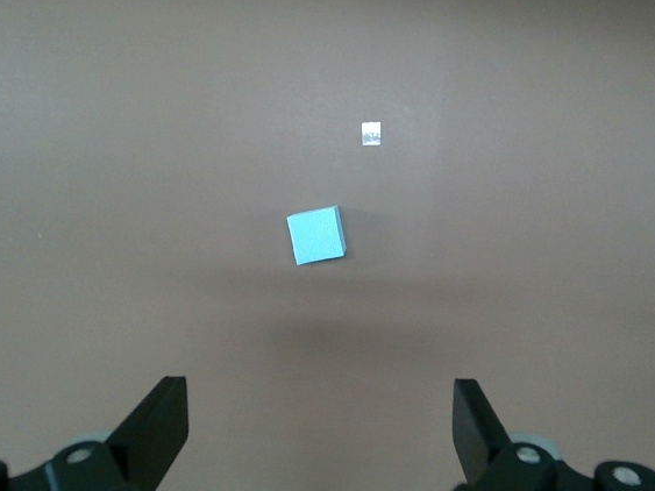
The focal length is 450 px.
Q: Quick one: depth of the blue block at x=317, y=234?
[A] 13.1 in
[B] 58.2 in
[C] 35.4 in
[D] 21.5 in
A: [D] 21.5 in
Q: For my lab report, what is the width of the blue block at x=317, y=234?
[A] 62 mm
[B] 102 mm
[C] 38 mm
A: [A] 62 mm
